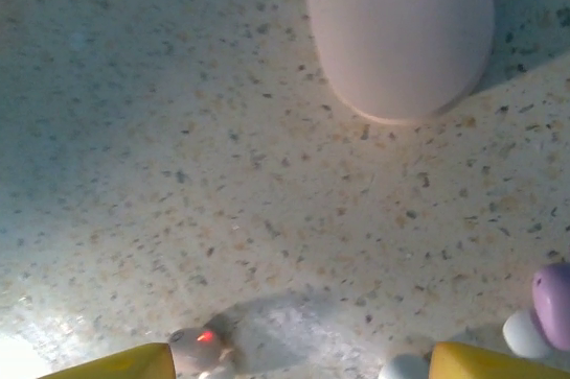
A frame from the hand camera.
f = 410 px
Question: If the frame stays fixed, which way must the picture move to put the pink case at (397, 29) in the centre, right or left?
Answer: left

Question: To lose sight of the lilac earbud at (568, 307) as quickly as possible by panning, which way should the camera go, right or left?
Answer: left

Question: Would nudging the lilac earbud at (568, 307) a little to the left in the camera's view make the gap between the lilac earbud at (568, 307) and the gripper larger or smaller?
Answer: smaller

